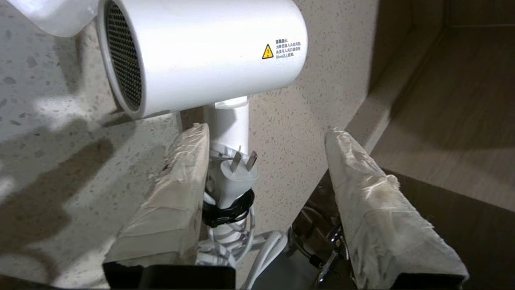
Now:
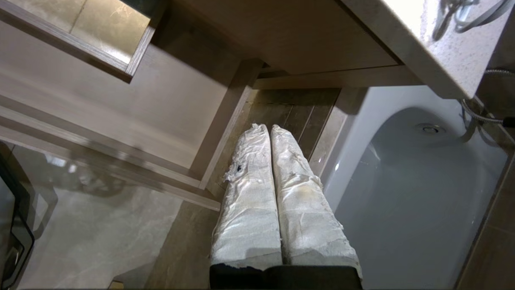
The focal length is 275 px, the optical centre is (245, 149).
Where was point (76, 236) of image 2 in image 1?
out of view
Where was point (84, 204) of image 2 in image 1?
out of view
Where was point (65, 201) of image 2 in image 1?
out of view
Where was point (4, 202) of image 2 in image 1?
out of view
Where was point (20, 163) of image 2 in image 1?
out of view
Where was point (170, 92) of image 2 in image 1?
out of view
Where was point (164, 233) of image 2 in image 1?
out of view
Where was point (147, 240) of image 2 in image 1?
out of view
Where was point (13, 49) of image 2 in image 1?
out of view
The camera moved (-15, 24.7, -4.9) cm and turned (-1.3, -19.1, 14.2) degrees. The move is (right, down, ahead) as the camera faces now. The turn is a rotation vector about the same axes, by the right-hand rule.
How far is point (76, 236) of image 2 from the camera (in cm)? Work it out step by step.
In image 1: out of view, so can't triangulate
Estimated depth: about 92.1 cm
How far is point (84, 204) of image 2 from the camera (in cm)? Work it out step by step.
In image 1: out of view, so can't triangulate
Estimated depth: about 91.0 cm
